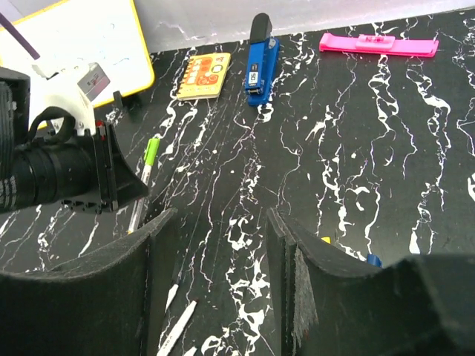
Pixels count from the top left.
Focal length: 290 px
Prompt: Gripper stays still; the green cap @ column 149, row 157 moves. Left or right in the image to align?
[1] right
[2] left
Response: [1] right

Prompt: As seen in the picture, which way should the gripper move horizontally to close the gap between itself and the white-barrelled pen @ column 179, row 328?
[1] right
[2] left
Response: [2] left

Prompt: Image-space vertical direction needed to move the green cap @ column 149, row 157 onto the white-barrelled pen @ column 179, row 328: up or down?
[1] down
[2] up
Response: [1] down

